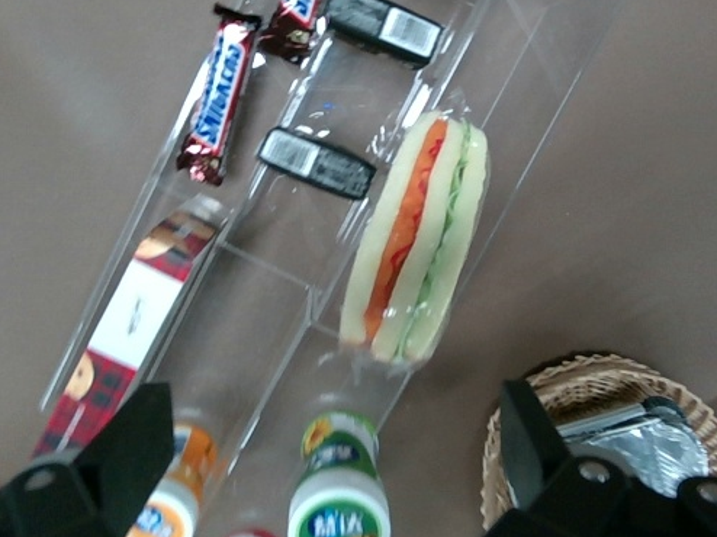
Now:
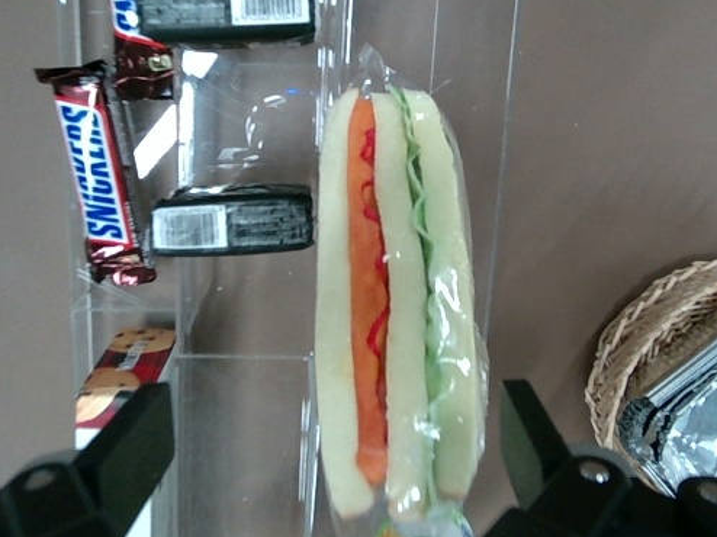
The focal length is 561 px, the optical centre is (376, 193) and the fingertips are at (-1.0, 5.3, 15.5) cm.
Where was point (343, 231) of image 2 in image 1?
[402, 189]
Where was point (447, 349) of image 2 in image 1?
[438, 283]
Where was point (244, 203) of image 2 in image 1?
[332, 152]
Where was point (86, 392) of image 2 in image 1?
[151, 236]
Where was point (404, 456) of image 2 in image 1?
[393, 322]
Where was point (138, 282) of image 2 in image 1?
[205, 181]
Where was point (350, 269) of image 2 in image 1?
[398, 212]
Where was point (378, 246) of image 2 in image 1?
[419, 207]
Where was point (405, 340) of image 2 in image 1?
[416, 266]
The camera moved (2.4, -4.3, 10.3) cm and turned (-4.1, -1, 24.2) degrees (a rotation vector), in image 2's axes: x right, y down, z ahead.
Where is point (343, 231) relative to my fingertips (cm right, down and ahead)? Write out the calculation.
Same point in image 1: (402, 189)
Lens distortion: small
Corrected for the turn = (402, 189) rotated by (4.1, 1, -24.2) degrees = (399, 138)
Parallax in y = 138 - 231 = -93 px
Pixels from centre = 138 - 193 = -55 px
Depth = (focal length * move down - pixels from centre * move ahead) / parallax = (561 * (-4.3) - (-55) * 10.3) / (-93) = (-2412.3 - (-566.5)) / (-93) = -1845.8 / (-93) = 19.8 cm
Right of the camera = (x - centre x) * depth / focal length = (343 - 376) * 19.8 / 561 = -1.2 cm
Down from the camera = (y - centre y) * depth / focal length = (231 - 193) * 19.8 / 561 = 1.3 cm
From the fingertips = (right, down, depth) - fingertips = (-1.2, 1.3, 19.8) - (-1.0, 5.3, 15.5) = (-0.2, -4.0, 4.3) cm
Would closing now pinch that exact spot? no
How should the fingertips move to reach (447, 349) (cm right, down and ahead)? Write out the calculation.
Same point in image 1: (438, 283)
Lens distortion: small
Corrected for the turn = (438, 283) rotated by (4.1, 1, -24.2) degrees = (470, 208)
Parallax in y = 208 - 349 = -141 px
Pixels from centre = 208 - 193 = 15 px
Depth = (focal length * move down - pixels from centre * move ahead) / parallax = (561 * (-4.3) - 15 * 10.3) / (-141) = (-2412.3 - 154.5) / (-141) = -2566.8 / (-141) = 18.2 cm
Right of the camera = (x - centre x) * depth / focal length = (447 - 376) * 18.2 / 561 = 2.3 cm
Down from the camera = (y - centre y) * depth / focal length = (349 - 193) * 18.2 / 561 = 5.1 cm
From the fingertips = (right, down, depth) - fingertips = (2.3, 5.1, 18.2) - (-1.0, 5.3, 15.5) = (3.3, -0.2, 2.7) cm
Would closing now pinch that exact spot? no
